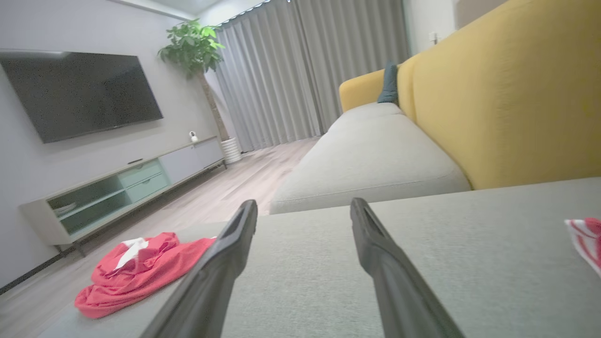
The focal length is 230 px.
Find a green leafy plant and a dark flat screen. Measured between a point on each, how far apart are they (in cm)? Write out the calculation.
Green leafy plant: pixel (192, 47), depth ≈ 303.6 cm
Dark flat screen: pixel (80, 93), depth ≈ 200.5 cm
Gap in the image plane ≈ 116.3 cm
Depth gap = 303.6 - 200.5 = 103.1 cm
Total distance = √(gap in the image plane² + depth gap²) = √(116.3² + 103.1²) = 155.4 cm
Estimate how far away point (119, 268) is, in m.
0.40
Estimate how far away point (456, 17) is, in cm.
137.5
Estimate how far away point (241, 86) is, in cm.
390.3
